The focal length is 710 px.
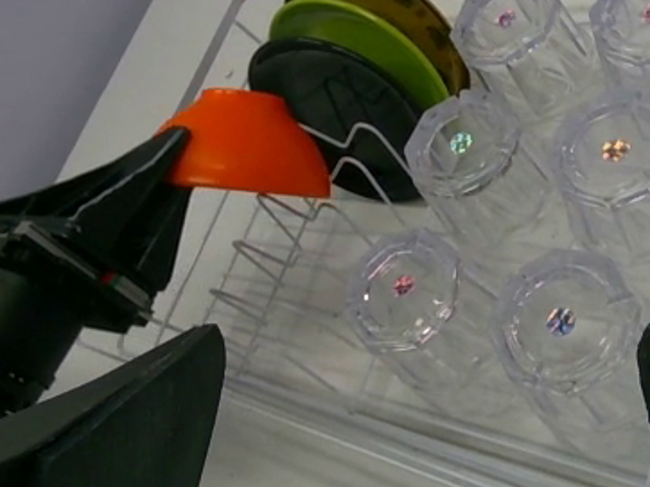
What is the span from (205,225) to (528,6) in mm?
369

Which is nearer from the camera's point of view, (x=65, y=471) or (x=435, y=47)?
(x=65, y=471)

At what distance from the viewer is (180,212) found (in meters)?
0.381

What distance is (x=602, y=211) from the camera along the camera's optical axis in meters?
0.305

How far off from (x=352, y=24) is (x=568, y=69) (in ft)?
0.438

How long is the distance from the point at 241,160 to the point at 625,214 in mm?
193

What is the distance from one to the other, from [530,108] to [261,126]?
150 mm

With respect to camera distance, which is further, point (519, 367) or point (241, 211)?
point (241, 211)

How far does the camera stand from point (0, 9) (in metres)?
0.853

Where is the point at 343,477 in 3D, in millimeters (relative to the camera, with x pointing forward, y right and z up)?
(451, 12, -147)

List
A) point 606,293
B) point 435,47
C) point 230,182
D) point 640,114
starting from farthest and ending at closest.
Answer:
point 435,47 > point 230,182 > point 640,114 > point 606,293

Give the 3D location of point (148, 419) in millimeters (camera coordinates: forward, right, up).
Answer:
(114, -27, -27)

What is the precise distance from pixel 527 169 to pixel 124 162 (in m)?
0.203

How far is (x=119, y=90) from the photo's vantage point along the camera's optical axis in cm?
87.1

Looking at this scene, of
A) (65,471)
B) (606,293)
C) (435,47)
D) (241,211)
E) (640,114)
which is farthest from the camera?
(241,211)

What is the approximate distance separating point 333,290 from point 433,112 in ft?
0.609

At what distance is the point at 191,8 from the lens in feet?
2.810

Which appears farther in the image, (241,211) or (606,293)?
(241,211)

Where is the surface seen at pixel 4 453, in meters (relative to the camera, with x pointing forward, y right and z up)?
(0.086, -0.036, -0.024)

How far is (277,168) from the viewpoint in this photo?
1.253 feet

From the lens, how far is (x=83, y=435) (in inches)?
3.73

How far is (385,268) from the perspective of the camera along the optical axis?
1.169 ft

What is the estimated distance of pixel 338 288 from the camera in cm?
52.2
